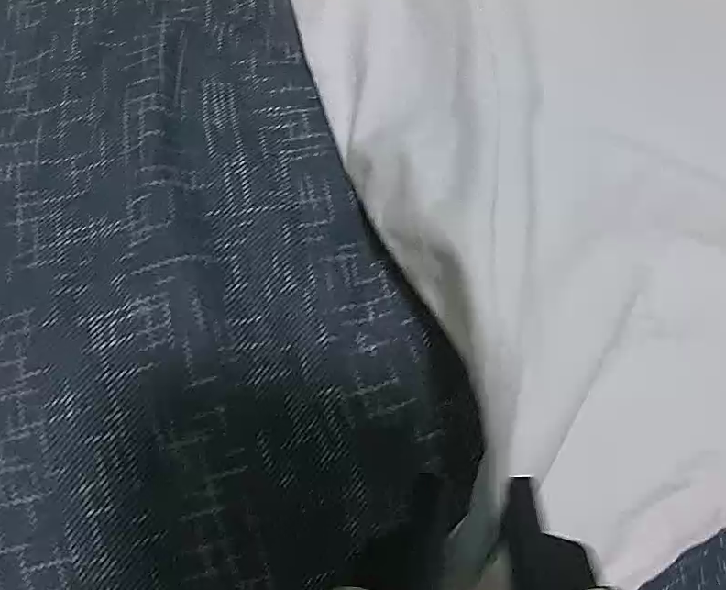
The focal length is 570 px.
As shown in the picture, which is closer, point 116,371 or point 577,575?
point 577,575

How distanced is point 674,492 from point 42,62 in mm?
289

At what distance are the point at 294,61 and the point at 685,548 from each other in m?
0.244

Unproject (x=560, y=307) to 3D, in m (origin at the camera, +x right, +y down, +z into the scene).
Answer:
(0.071, 0.004, 0.196)

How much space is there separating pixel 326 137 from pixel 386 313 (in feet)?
0.213

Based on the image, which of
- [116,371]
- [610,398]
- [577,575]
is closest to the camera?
[577,575]

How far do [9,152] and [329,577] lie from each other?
169mm

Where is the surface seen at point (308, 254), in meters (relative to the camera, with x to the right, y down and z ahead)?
(-0.017, -0.013, 0.179)

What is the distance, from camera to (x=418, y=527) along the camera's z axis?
108 mm

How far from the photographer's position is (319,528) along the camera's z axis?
6.13 inches

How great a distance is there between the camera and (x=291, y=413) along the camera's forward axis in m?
0.164

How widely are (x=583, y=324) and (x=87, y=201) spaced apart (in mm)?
177

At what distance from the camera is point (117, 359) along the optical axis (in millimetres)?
154

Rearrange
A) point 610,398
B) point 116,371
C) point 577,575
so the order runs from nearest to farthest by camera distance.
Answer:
point 577,575
point 116,371
point 610,398

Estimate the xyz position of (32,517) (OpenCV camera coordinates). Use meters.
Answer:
(-0.097, 0.059, 0.133)

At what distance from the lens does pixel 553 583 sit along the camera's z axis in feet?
0.295

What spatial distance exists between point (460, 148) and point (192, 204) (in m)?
0.095

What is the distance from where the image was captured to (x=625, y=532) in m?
0.179

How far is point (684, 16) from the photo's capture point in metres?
0.277

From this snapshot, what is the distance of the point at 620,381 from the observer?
7.70 inches

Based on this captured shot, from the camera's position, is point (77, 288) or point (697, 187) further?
point (697, 187)

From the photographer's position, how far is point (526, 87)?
22.0 cm

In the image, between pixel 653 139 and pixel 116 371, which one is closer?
pixel 116 371
